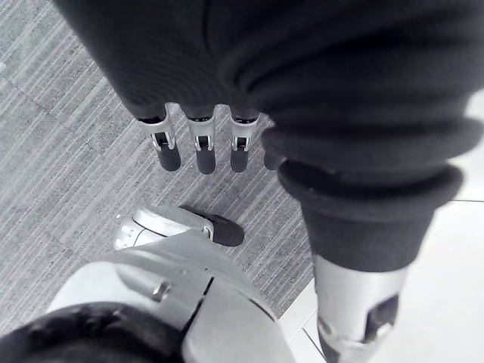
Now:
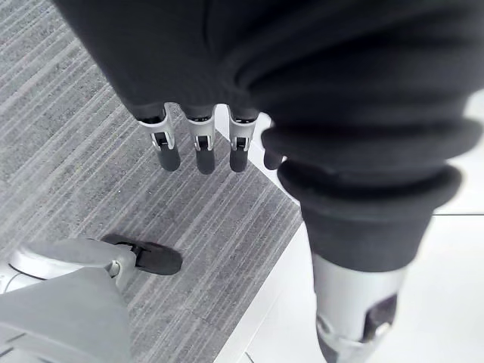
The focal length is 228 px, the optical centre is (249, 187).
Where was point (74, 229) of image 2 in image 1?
[155, 199]
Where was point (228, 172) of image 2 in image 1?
hidden
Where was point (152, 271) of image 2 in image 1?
[217, 241]
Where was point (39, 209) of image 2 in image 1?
[128, 180]
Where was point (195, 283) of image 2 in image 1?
[255, 257]
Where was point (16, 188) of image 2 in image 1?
[110, 161]
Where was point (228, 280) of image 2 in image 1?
[287, 258]
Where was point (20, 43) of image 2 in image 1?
hidden
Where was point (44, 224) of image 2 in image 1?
[131, 193]
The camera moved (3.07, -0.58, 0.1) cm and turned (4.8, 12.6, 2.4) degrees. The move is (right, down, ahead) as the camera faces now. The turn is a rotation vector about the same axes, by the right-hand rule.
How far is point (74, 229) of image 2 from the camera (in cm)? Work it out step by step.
Match in image 1: (155, 199)
Lens distortion: small
With the camera's turn undone = (155, 199) rotated by (-4.8, -12.6, -2.4) degrees = (89, 227)
Shift in x = 89 - 74 = 15 px
Pixels from centre = 89 - 249 = -160 px
Depth = (focal length · move right - pixels from centre · move ahead) / shift = (228 · 3.07 - (-160) · 0.1) / 15 = (699.96 - (-16)) / 15 = 715.96 / 15 = 47.7 cm
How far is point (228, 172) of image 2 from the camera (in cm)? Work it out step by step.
Match in image 1: hidden, so can't triangulate
Depth ≈ 57.8 cm
